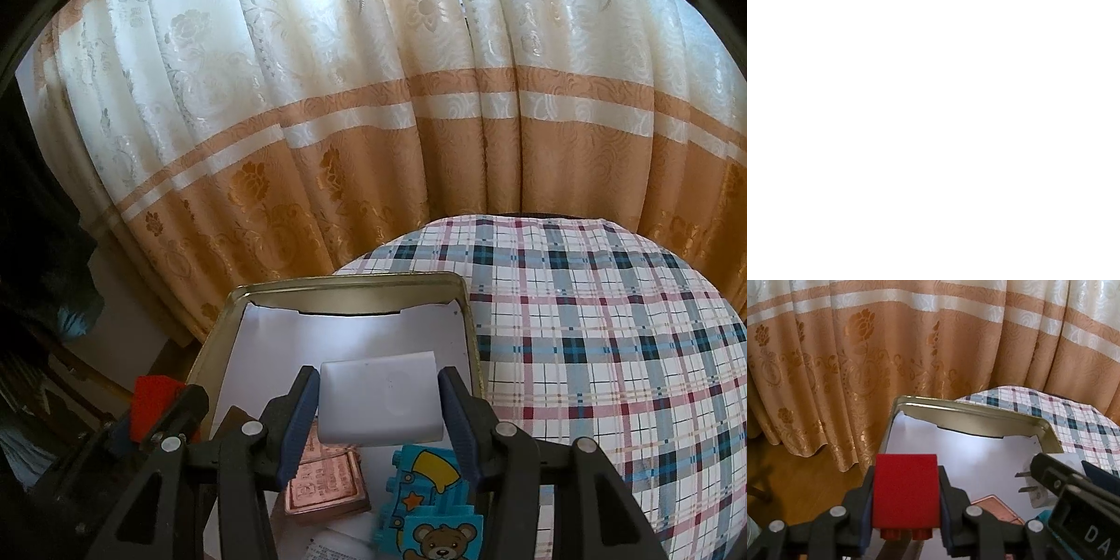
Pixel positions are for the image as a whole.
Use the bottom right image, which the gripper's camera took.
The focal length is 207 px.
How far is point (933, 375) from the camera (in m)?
0.45
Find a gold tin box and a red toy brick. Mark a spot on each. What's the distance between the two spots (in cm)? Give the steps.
Gold tin box: pixel (966, 412), depth ≈ 23.8 cm
Red toy brick: pixel (905, 490), depth ≈ 9.3 cm
Difference across the image ≈ 8.3 cm
Depth difference = 23.8 - 9.3 = 14.5 cm
Total distance = √(difference across the image² + depth difference²) = √(8.3² + 14.5²) = 16.7 cm
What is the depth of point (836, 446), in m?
0.76
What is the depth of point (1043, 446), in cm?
21.8
